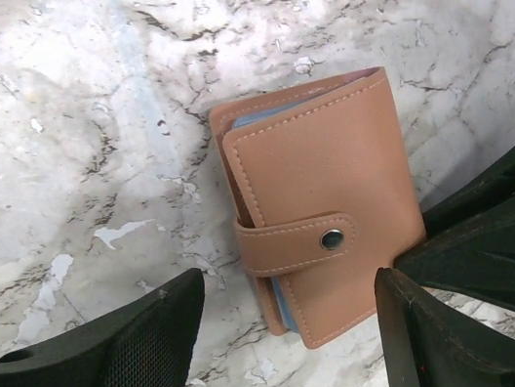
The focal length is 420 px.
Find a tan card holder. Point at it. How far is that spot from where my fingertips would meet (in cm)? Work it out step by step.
Where the fingertips would meet: pixel (289, 277), depth ≈ 14.9 cm
Tan card holder: pixel (328, 223), depth ≈ 16.7 cm
Ahead = object depth − fingertip depth = 16.7 − 14.9 = 1.8 cm
Right of the fingertips ≈ 1.4 cm
Down from the fingertips ≈ -1.9 cm
Distance = √(ahead² + right² + down²) = √(1.8² + 1.4² + (-1.9)²) = 3.0 cm
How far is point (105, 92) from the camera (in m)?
0.146
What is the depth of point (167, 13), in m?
0.147
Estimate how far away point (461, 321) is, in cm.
9.4
